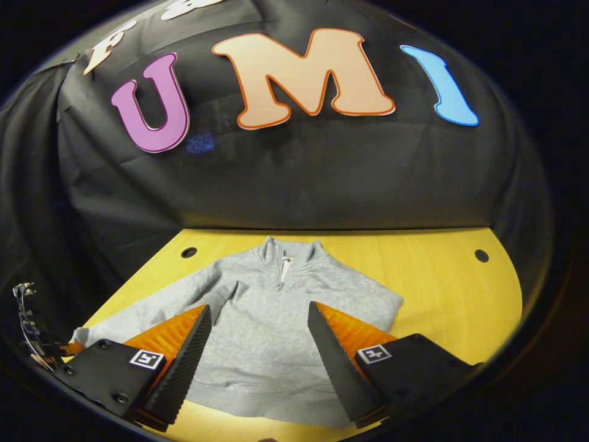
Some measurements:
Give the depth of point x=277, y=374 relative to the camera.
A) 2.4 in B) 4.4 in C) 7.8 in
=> C)
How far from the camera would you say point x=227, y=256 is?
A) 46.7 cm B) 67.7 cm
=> A)
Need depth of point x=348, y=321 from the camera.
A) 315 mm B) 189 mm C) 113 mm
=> C)
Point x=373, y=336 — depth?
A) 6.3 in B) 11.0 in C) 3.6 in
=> C)
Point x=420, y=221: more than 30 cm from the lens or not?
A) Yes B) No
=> A)
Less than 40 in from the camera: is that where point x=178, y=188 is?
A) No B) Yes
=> B)
